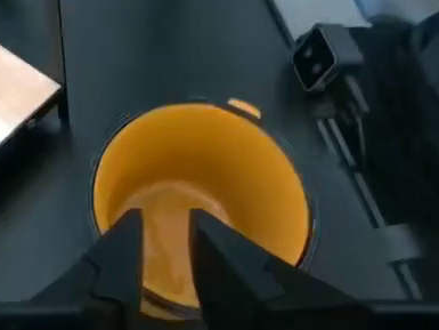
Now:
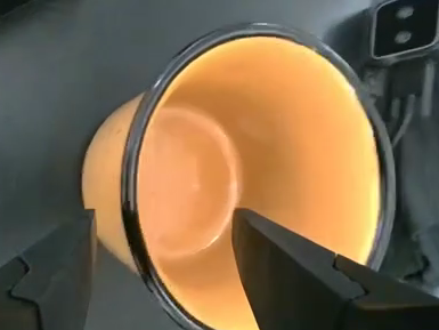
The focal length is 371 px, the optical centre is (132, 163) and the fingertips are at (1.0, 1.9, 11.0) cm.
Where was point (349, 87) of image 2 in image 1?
[241, 118]
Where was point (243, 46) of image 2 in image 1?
[141, 123]
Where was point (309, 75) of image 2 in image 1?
[208, 122]
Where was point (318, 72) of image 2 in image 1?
[211, 117]
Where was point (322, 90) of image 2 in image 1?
[226, 128]
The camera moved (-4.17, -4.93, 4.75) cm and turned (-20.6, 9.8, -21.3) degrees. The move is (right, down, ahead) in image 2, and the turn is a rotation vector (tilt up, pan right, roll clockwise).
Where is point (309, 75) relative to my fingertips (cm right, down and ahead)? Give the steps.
In image 1: (208, 122)
Lens distortion: small
With the camera's turn undone = (208, 122) rotated by (20.6, -9.8, 21.3) degrees = (185, 3)
Shift in x = 185 - 309 = -124 px
Pixels from centre = 185 - 132 = 53 px
Depth = (focal length × move right - pixels from centre × move ahead) / shift = (371 × (-4.17) - 53 × 4.75) / (-124) = (-1547.07 - 251.75) / (-124) = -1798.82 / (-124) = 14.5 cm
Right of the camera = (x - centre x) × depth / focal length = (309 - 132) × 14.5 / 371 = 6.9 cm
Down from the camera = (y - centre y) × depth / focal length = (75 - 163) × 14.5 / 371 = -3.4 cm
Offset = (right, down, depth) - fingertips = (6.9, -3.4, 14.5) - (1.0, 1.9, 11.0) = (5.9, -5.3, 3.5) cm
Between the fingers? no
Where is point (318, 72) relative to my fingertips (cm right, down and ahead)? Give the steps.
In image 1: (211, 117)
Lens distortion: small
With the camera's turn undone = (211, 117) rotated by (20.6, -9.8, 21.3) degrees = (190, -1)
Shift in x = 190 - 318 = -128 px
Pixels from centre = 190 - 132 = 58 px
Depth = (focal length × move right - pixels from centre × move ahead) / shift = (371 × (-4.17) - 58 × 4.75) / (-128) = (-1547.07 - 275.5) / (-128) = -1822.57 / (-128) = 14.2 cm
Right of the camera = (x - centre x) × depth / focal length = (318 - 132) × 14.2 / 371 = 7.1 cm
Down from the camera = (y - centre y) × depth / focal length = (72 - 163) × 14.2 / 371 = -3.5 cm
Offset = (right, down, depth) - fingertips = (7.1, -3.5, 14.2) - (1.0, 1.9, 11.0) = (6.1, -5.4, 3.2) cm
Between the fingers? no
